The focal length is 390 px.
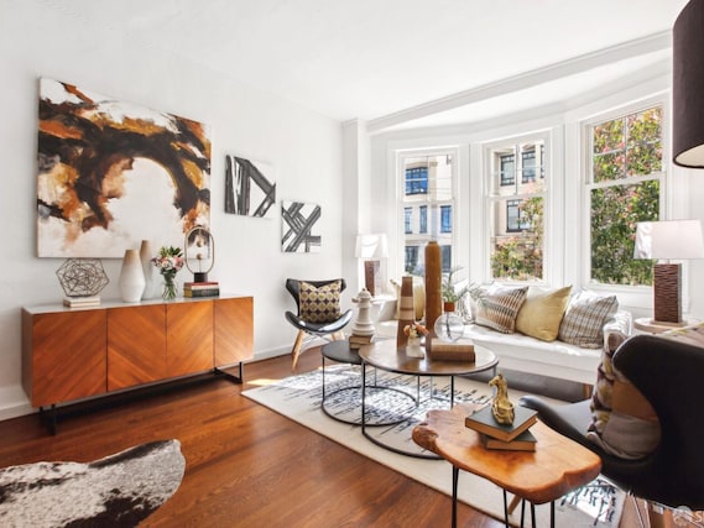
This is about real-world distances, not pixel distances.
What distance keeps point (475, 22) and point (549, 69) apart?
109cm

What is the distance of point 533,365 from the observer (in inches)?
121

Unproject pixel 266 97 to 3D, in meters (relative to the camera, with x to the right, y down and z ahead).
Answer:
(-0.92, -1.81, 4.23)

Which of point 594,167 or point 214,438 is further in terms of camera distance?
point 594,167

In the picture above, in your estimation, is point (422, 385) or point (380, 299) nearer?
point (422, 385)

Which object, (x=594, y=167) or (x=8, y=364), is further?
(x=594, y=167)

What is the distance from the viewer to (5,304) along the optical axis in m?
2.67

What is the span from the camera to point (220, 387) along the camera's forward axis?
10.9 feet

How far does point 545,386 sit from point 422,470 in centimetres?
179

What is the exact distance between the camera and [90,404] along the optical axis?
289 centimetres

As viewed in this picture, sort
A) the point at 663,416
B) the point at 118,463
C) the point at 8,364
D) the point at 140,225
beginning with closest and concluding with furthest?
the point at 663,416, the point at 118,463, the point at 8,364, the point at 140,225

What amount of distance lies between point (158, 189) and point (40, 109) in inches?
35.6

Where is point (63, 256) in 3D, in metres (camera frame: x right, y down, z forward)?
(-2.08, -0.05, 2.85)

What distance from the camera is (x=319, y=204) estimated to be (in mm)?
4822

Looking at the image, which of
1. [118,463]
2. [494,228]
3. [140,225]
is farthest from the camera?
[494,228]

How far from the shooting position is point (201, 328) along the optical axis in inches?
124

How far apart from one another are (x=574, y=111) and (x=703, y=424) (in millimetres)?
3654

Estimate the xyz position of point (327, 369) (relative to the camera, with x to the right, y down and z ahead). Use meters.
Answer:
(-0.24, 1.05, 3.86)

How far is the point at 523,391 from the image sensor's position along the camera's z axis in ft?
10.3

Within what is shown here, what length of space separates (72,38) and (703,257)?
16.2 feet

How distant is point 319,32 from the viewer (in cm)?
314

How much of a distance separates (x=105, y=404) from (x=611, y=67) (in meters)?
4.92

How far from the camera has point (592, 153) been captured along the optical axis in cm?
385
